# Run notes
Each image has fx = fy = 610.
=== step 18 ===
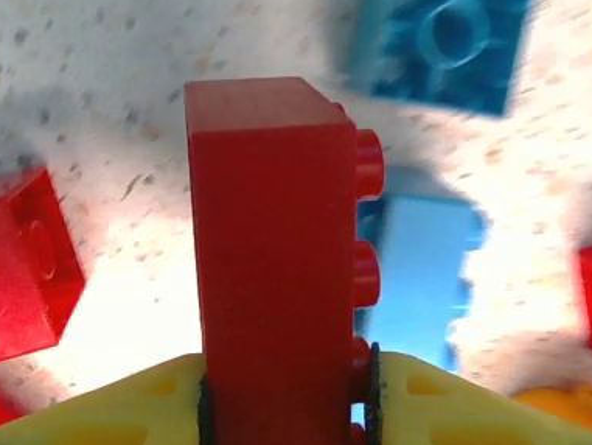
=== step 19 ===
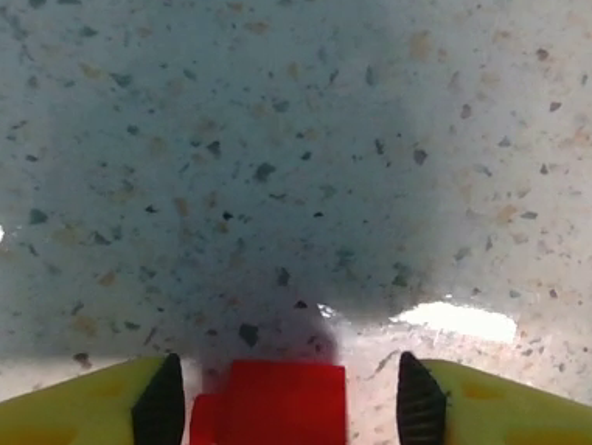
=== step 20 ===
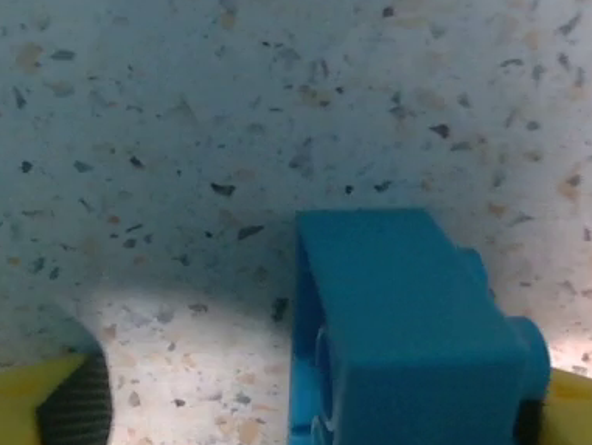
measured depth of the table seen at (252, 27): 0.073 meters
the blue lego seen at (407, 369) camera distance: 0.061 meters
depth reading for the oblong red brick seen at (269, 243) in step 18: 0.074 meters
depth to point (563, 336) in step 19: 0.111 meters
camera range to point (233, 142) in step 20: 0.080 meters
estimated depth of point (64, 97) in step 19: 0.084 meters
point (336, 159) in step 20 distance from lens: 0.083 meters
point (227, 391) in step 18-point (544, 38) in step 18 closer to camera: point (227, 391) in step 18
